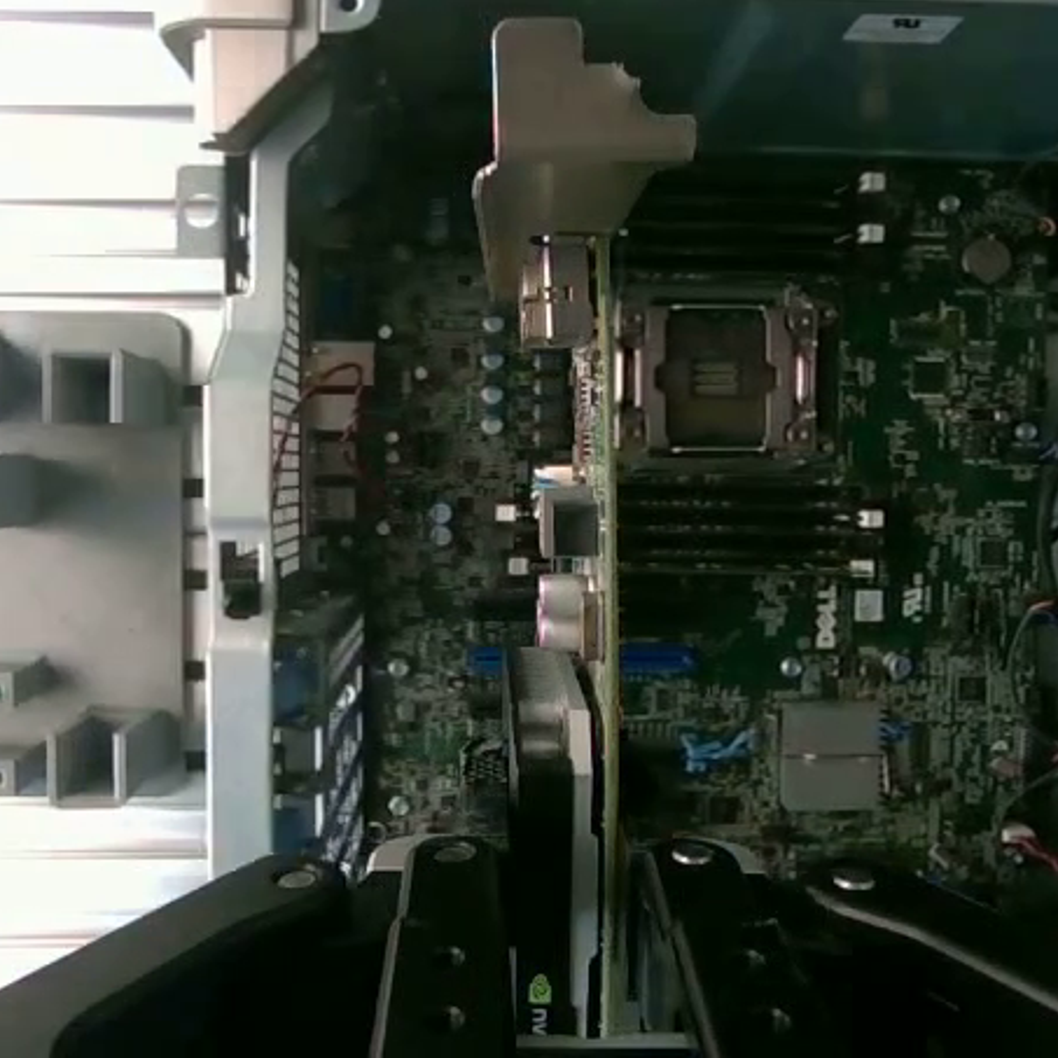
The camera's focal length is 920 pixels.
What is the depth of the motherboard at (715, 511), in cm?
38.8
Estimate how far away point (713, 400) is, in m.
0.380
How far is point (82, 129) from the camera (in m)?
0.391
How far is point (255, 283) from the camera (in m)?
0.243
